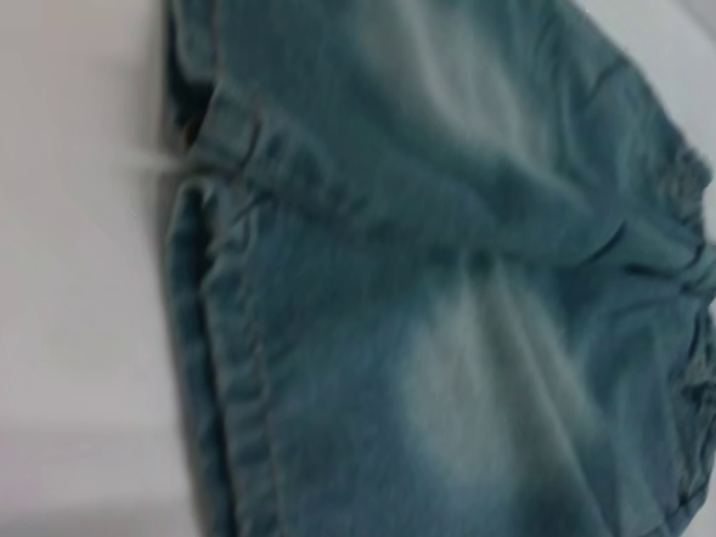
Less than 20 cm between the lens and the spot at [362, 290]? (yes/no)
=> No
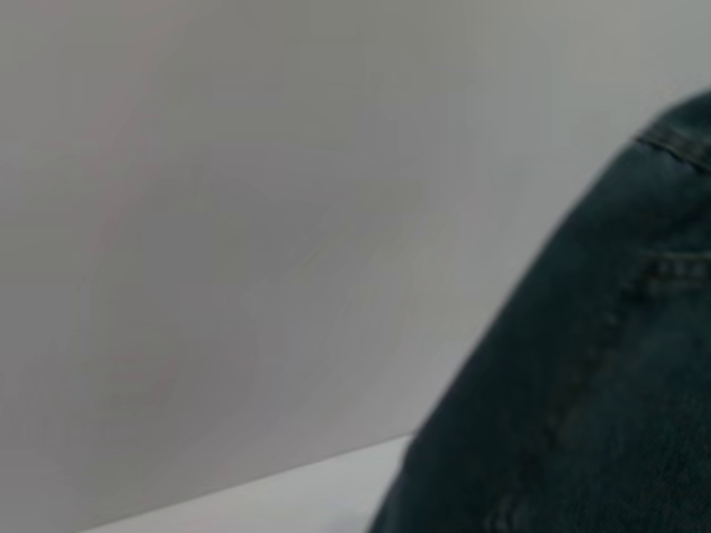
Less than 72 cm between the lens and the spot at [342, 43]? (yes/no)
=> Yes
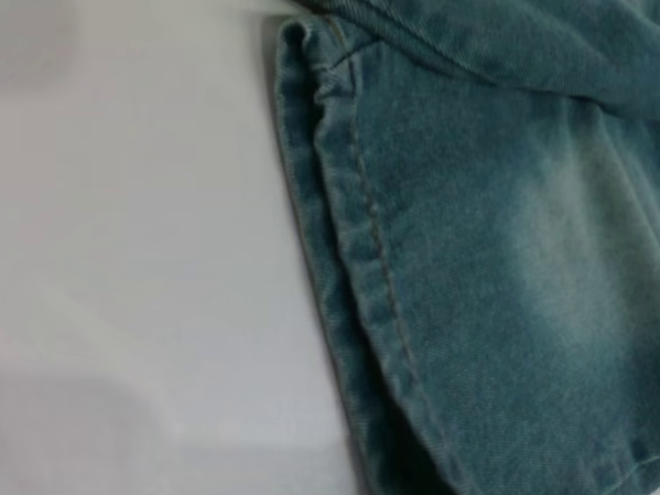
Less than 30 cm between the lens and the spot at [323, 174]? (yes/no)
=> Yes
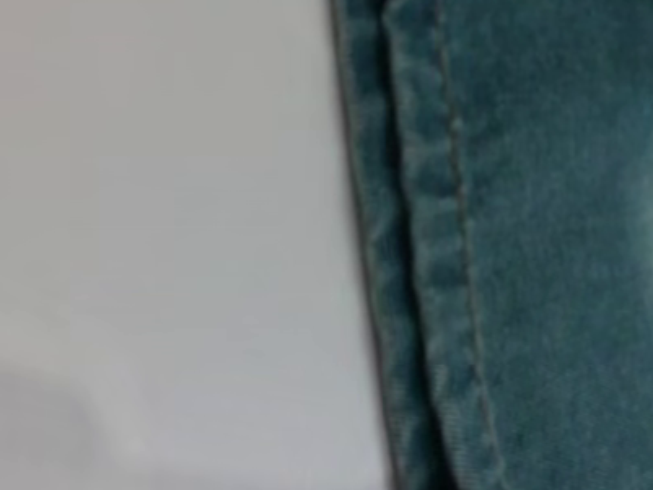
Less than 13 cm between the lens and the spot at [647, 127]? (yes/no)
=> No
